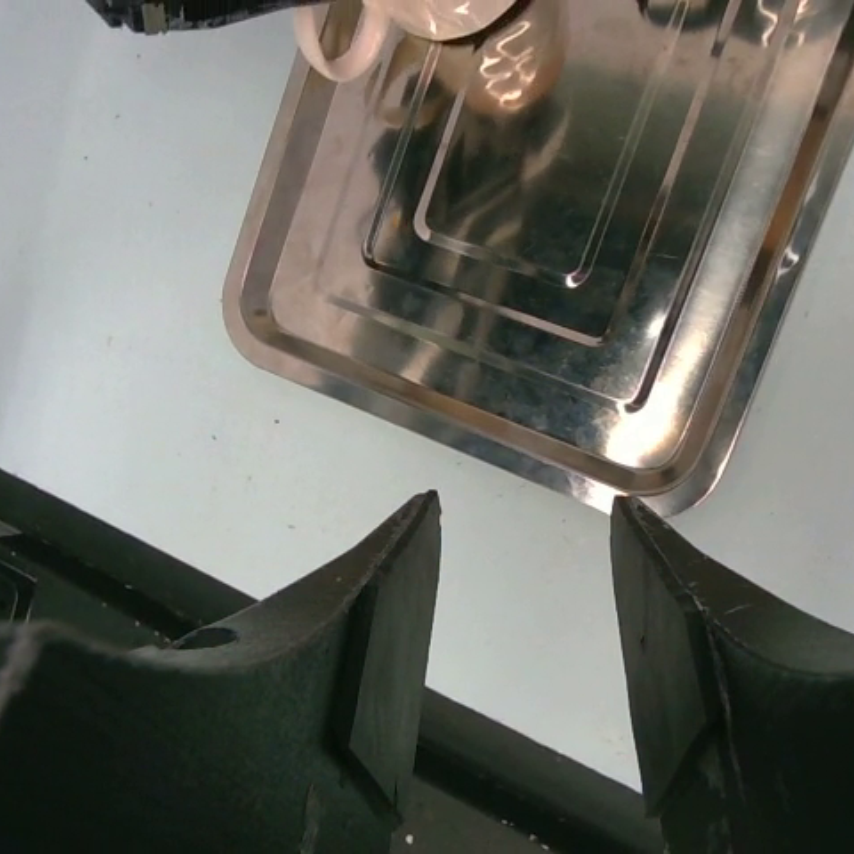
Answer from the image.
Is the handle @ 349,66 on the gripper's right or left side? I'm going with left.
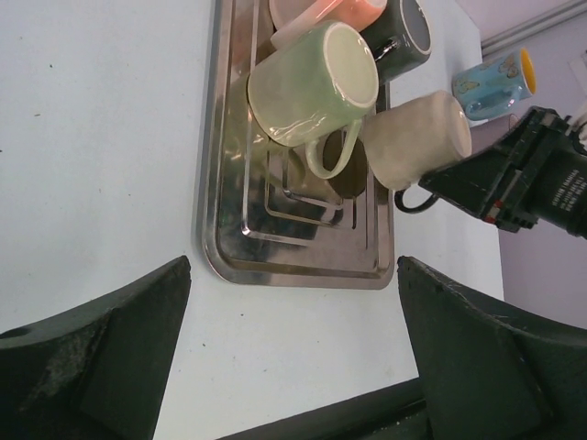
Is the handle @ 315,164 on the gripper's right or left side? I'm going with right.
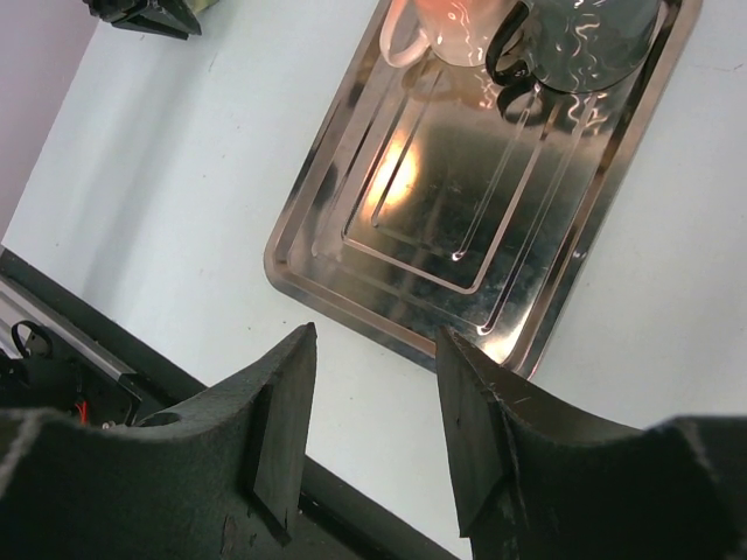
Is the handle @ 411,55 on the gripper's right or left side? I'm going with right.
